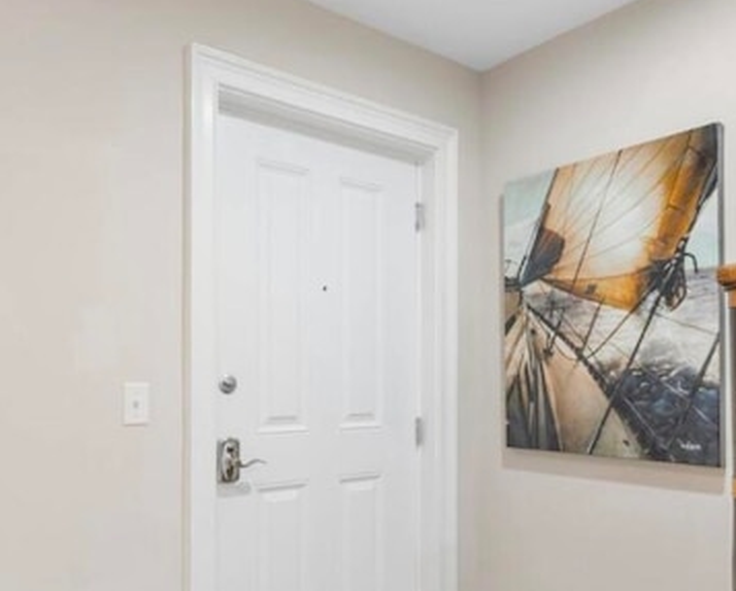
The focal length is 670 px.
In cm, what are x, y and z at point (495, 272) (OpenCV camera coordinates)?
(50, -8, 273)

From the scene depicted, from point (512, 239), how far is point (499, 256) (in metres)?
0.09

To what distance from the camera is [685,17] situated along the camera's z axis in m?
2.26

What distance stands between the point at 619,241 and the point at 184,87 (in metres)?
1.45

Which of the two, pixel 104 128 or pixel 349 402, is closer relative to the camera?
pixel 104 128

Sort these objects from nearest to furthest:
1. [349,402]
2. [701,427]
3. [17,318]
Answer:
[17,318] < [701,427] < [349,402]

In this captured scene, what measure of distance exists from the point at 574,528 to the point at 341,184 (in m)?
1.48

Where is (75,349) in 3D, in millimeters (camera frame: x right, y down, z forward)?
(-771, 143, 1722)

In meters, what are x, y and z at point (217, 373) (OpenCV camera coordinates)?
(-0.47, 0.25, 2.06)

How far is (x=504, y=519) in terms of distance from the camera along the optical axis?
2579 mm

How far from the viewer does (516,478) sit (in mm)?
2554

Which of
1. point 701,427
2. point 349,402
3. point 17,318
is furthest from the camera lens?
point 349,402

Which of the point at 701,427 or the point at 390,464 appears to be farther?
the point at 390,464

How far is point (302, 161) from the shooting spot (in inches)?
93.7

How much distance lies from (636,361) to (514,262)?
62 centimetres

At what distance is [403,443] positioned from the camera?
2.57 m

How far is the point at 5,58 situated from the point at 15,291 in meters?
0.58

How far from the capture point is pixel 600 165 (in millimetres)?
2394

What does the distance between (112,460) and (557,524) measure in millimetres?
1576

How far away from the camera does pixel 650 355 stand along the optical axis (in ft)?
7.14

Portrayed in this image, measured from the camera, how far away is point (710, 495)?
202cm

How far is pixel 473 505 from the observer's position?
2.67 metres

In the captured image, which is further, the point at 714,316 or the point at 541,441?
the point at 541,441
